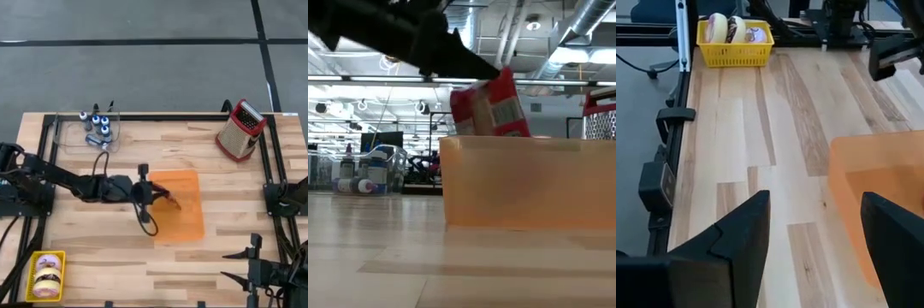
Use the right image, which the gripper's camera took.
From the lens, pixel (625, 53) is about 229.0 centimeters away.
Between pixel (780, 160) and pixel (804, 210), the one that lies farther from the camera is pixel (780, 160).
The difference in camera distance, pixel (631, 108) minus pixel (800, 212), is 149.1 centimeters.
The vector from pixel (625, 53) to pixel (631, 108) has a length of 71.5 centimeters.
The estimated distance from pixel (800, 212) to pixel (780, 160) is 9.5 centimeters.
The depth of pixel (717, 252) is 6.2 centimeters.
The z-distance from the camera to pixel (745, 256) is 7.1 centimeters.
